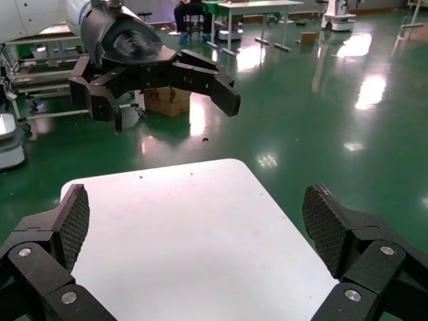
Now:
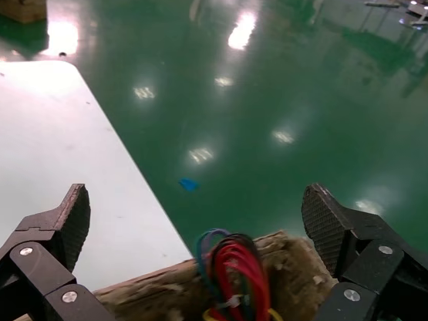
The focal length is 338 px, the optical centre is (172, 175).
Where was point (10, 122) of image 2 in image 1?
[205, 211]
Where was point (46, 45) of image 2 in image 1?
[189, 132]
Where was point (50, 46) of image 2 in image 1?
[191, 133]
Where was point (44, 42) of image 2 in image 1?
[187, 130]
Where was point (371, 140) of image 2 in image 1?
out of view
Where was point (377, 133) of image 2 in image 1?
out of view
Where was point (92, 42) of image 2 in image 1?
[229, 126]
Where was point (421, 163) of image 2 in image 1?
out of view
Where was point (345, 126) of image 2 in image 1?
out of view
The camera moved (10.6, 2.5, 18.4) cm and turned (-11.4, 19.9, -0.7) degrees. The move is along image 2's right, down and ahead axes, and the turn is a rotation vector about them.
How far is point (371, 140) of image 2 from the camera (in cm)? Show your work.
Match in image 1: out of view, so can't triangulate
Depth ≈ 219.1 cm
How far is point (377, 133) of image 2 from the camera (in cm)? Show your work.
Match in image 1: out of view, so can't triangulate
Depth ≈ 227.5 cm
